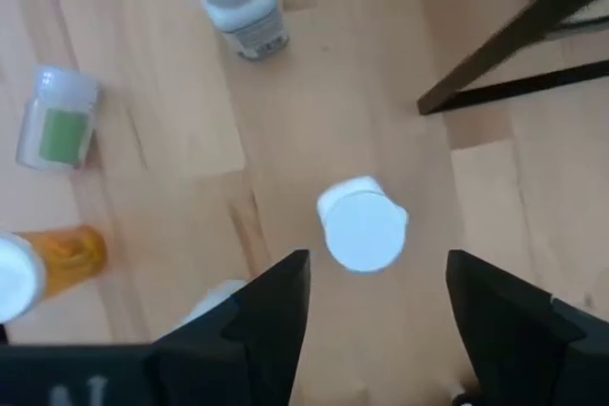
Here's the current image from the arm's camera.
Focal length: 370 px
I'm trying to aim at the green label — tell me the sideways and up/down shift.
18.4 cm to the left and 3.0 cm up.
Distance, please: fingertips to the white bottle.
6.7 cm.
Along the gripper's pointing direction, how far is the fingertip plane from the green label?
12.5 cm.
